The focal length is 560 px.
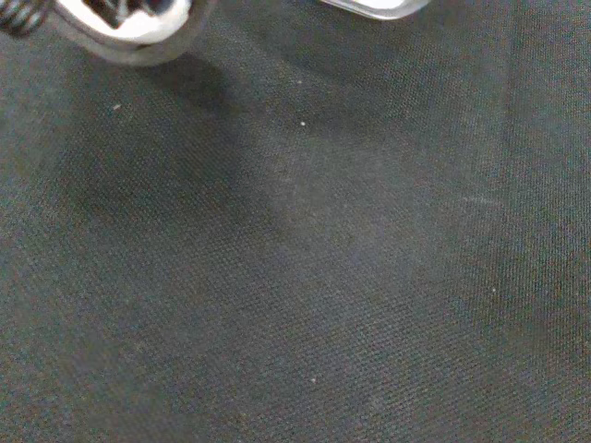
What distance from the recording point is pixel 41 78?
0.12 meters

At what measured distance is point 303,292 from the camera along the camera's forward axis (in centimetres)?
10.7

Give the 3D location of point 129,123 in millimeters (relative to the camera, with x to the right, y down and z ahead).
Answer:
(-34, -20, 116)

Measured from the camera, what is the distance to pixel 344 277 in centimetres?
11.0

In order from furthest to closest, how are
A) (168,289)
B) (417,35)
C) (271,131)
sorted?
(417,35), (271,131), (168,289)

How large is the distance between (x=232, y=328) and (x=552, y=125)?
0.10 m

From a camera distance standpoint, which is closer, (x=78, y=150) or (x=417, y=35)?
(x=78, y=150)

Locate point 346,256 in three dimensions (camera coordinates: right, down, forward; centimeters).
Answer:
(1.0, 0.7, 11.3)

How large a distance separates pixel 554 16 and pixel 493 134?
5.2 cm

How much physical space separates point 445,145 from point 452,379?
0.05m

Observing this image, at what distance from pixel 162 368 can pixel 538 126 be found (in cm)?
10.5

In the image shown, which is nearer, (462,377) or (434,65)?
(462,377)

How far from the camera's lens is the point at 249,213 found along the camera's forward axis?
4.43 inches

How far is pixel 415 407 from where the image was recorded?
0.10 metres

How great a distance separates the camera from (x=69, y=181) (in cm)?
10.8

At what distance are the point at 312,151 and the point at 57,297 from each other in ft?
0.19

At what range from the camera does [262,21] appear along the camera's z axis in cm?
13.7

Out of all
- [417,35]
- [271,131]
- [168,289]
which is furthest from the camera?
[417,35]

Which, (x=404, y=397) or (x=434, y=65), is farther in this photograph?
(x=434, y=65)

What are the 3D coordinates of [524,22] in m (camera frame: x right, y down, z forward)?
(0.062, -0.055, 0.157)

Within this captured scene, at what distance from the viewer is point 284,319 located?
0.10 metres

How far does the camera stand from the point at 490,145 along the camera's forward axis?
134mm
